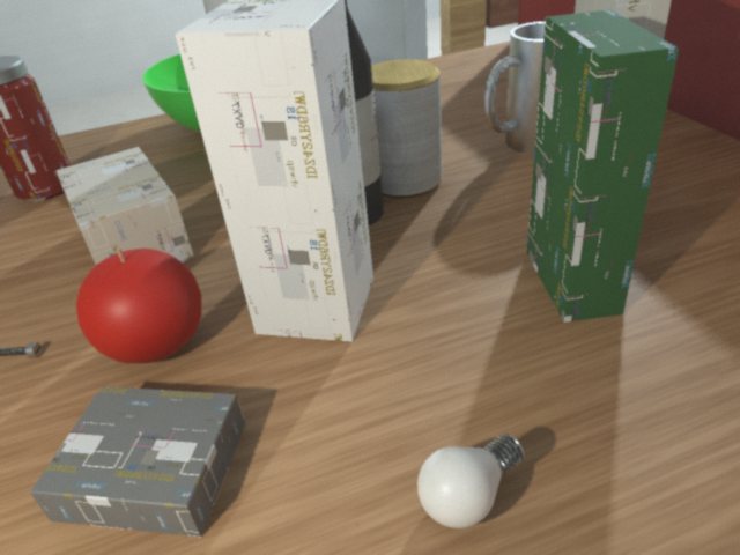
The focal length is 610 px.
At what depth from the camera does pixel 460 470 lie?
11.34 inches

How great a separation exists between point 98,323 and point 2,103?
32.7 centimetres

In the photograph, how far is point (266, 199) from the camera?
1.196ft

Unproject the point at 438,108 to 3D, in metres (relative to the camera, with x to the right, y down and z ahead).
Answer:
(0.062, -0.152, 0.545)

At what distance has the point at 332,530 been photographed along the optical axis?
31.0cm

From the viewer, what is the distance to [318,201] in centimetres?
35.8

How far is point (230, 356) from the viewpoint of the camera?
1.383 feet

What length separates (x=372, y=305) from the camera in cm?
45.3

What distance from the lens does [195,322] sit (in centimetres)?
41.3

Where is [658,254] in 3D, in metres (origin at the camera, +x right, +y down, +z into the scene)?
(0.224, -0.018, 0.472)

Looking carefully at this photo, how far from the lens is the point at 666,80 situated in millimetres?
322

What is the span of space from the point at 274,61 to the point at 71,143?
560 millimetres

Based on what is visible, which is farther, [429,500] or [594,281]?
[594,281]

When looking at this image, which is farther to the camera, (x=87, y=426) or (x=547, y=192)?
(x=547, y=192)

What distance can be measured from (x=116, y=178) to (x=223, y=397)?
262 mm

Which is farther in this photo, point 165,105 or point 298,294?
point 165,105

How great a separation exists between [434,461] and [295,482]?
0.085 m
